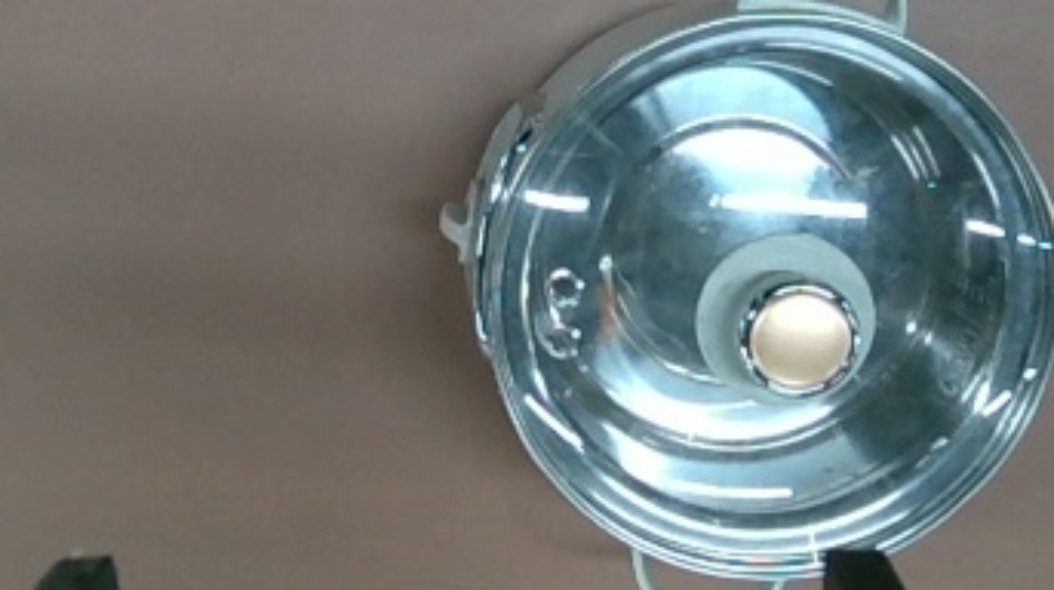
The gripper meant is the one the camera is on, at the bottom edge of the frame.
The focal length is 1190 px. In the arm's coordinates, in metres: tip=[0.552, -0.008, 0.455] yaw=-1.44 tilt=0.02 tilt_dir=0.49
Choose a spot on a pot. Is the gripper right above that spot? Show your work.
Pot: at (760, 250)
Where the gripper would land: (525, 203)
Offset right in the image ≈ 0.093 m
Offset up in the image ≈ -0.013 m
Image right, in the arm's axes = (cos(yaw), sin(yaw)) = (cos(-1.44), sin(-1.44)) = (0.130, -0.991)
Image up, in the arm's axes = (-sin(yaw), cos(yaw)) = (0.991, 0.130)
Move = offset right · image right + offset up · image up = 0.093 · (0.130, -0.991) + (-0.013) · (0.991, 0.130) = (-0.001, -0.094) m
New position = tip + move = (0.552, -0.008) + (-0.001, -0.094) = (0.551, -0.102) m
Distance to move = √((-0.001)² + (-0.094)²) = 0.094 m
Lined up (within 0.02 m)? 0.094 ≥ 0.02, so no
